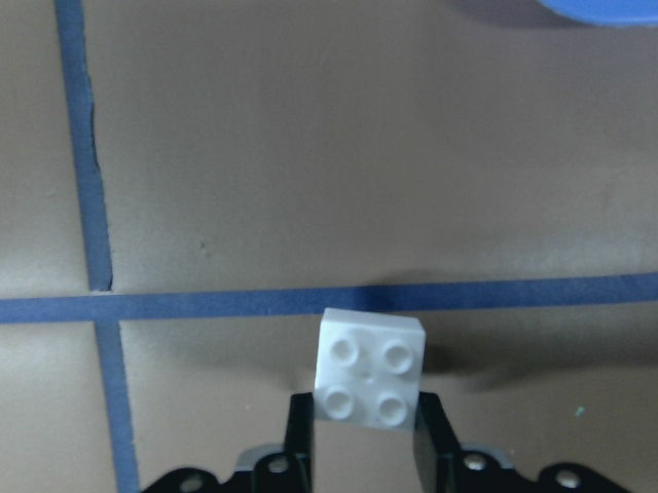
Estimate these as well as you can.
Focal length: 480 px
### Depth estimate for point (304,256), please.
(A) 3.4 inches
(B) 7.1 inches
B

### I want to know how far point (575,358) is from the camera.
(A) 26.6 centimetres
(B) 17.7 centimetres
B

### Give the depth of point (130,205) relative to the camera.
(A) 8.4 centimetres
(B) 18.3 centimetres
B

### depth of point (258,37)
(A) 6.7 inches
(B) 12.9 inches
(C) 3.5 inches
A

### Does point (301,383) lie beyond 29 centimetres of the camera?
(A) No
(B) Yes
A

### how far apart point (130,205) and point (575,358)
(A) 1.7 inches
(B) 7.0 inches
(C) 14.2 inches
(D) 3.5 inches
B

